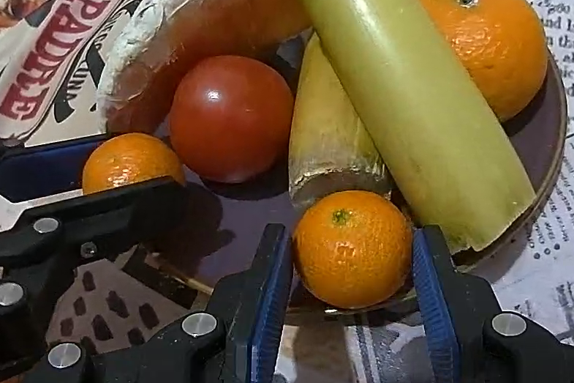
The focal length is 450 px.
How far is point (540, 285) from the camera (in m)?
0.14
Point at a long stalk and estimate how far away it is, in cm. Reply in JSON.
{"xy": [406, 85], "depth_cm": 12.6}
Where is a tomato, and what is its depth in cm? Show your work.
Position in the image: (232, 118)
Endpoints: (219, 183), (239, 55)
Size in pixels = sqrt((239 - 219)**2 + (183 - 55)**2) = 130 px
Physical size ~ 4.7 cm
Distance from the camera = focal length * physical size / size in pixels = 450 * 4.7 / 130 = 16.3 cm
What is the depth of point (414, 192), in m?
0.13
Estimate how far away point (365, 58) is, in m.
0.13
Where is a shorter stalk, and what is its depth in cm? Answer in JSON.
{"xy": [333, 121], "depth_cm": 14.5}
